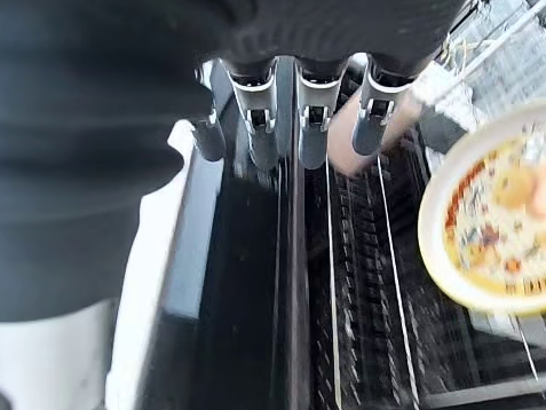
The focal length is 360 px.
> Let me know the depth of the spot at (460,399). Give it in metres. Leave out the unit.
0.290
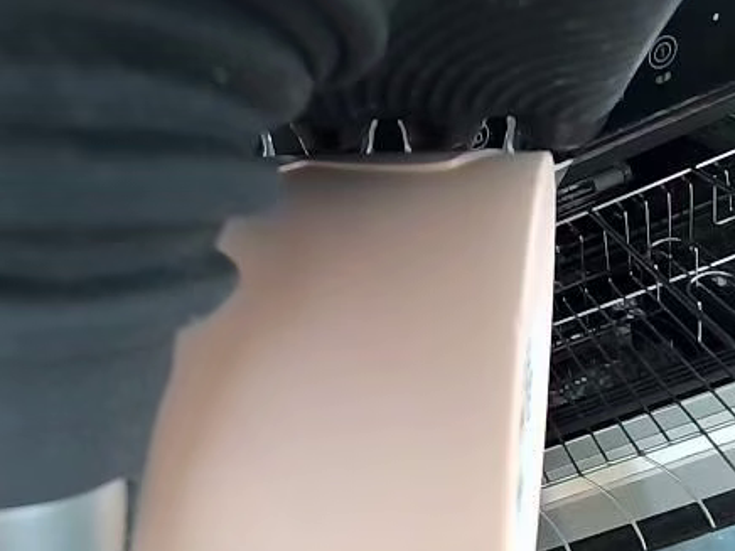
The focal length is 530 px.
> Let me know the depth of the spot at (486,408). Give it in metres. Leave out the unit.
0.066
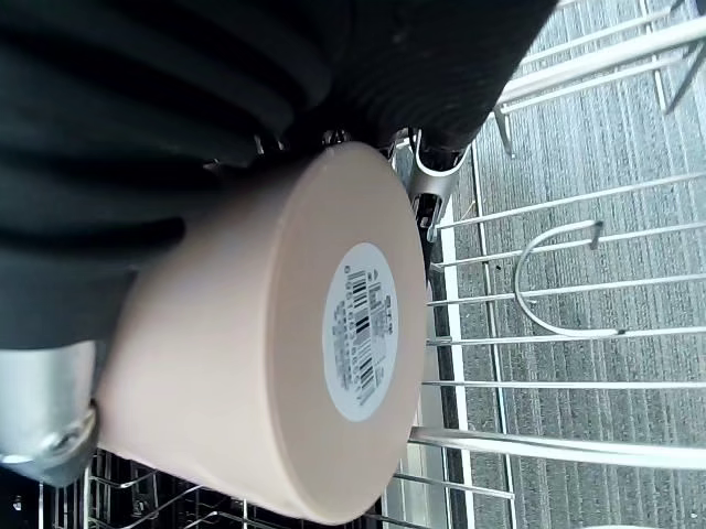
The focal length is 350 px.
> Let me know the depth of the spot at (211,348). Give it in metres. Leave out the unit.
0.061
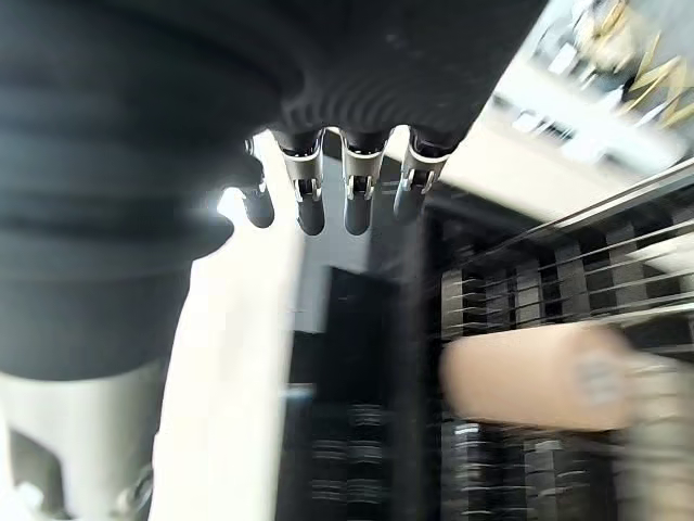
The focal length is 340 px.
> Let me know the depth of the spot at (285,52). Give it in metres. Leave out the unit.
0.055
